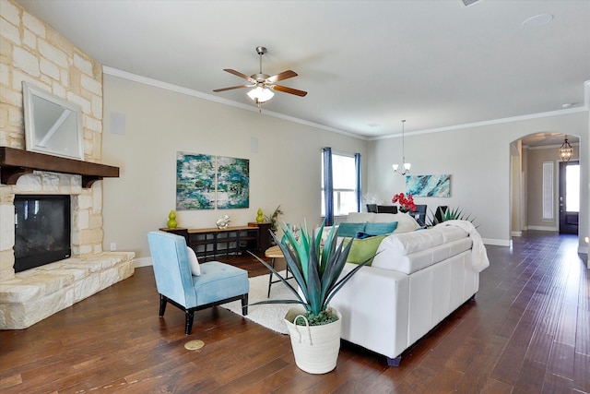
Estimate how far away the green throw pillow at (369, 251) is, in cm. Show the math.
Edge pixels: (347, 262), (387, 236)
Actual span: about 37.5 cm
Span in pixels = sqrt((387 - 347)^2 + (262 - 236)^2) = 48 px
Focal length: about 320 px
Distance = focal length * actual span / span in pixels = 320 * 37.5 / 48 = 250.0 cm
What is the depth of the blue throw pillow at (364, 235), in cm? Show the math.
Edge pixels: (355, 236), (374, 236)
Actual span: about 22.4 cm
Span in pixels = 374 - 355 = 19 px
Distance = focal length * actual span / span in pixels = 320 * 22.4 / 19 = 377.3 cm
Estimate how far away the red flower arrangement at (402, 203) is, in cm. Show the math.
Edge pixels: (391, 202), (414, 202)
Actual span: about 34.5 cm
Span in pixels = 414 - 391 = 23 px
Distance = focal length * actual span / span in pixels = 320 * 34.5 / 23 = 480.0 cm
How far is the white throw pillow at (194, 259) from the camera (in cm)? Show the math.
Edge pixels: (191, 248), (196, 276)
Actual span: about 25.4 cm
Span in pixels = sqrt((196 - 191)^2 + (276 - 248)^2) = 28 px
Distance = focal length * actual span / span in pixels = 320 * 25.4 / 28 = 290.3 cm
